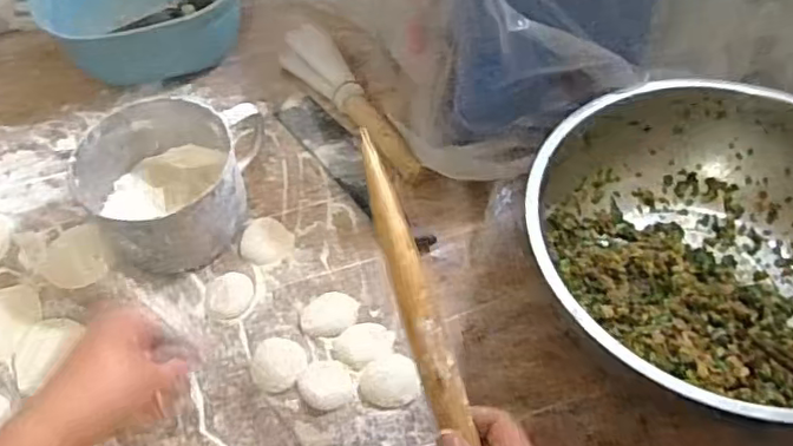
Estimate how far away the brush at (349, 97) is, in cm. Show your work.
Edges: (284, 36), (422, 171)
Real span across the line of sight ≈ 20.8 cm
Apparent span = √((422 - 284)² + (171 - 36)²) = 193 px
Focal length ≈ 690 px
Depth = focal length × real span / apparent span = 690 × 20.8 / 193 = 74.4 cm
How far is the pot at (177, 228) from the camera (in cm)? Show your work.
Edges: (162, 96), (162, 278)
Real span across the line of sight ≈ 17.1 cm
Apparent span = 278 - 96 = 182 px
Depth = focal length × real span / apparent span = 690 × 17.1 / 182 = 64.8 cm
